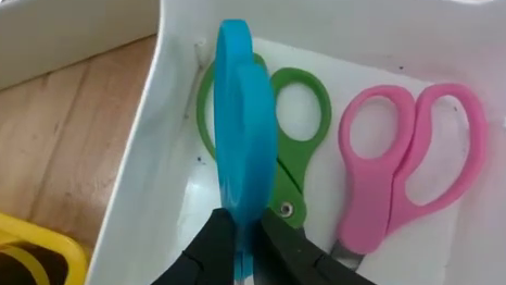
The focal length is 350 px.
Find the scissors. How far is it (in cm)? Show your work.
Pixel: (380, 209)
Endpoints: (346, 172), (474, 179)
Apparent size = sqrt((474 - 346)^2 + (179 - 172)^2) = 128 px
Actual size: about 5.2 cm
Distance from the camera = focal length * actual size / apparent size = 350 * 5.2 / 128 = 14.2 cm
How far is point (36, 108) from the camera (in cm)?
16.0
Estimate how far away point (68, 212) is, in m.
0.153
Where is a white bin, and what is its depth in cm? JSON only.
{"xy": [364, 29], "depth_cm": 13.3}
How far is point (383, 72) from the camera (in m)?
0.151
